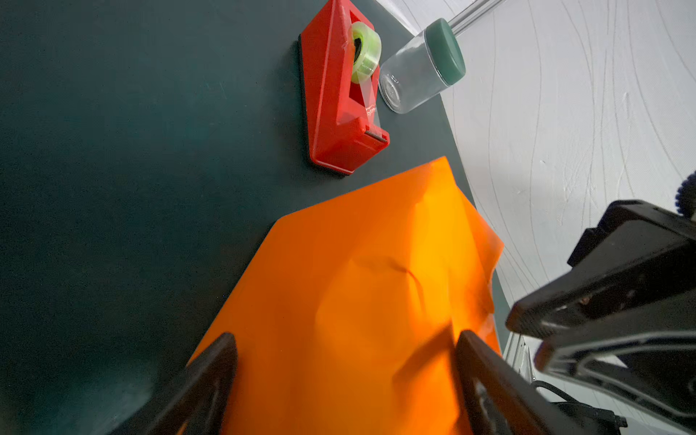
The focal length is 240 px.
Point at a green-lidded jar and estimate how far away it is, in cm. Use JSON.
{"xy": [418, 63], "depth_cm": 34.5}
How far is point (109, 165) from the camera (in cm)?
13.5
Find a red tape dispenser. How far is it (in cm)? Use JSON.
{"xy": [339, 105], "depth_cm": 22.3}
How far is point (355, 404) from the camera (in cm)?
6.8
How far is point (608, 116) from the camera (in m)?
0.495
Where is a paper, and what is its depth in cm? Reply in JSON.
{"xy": [358, 294], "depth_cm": 8.7}
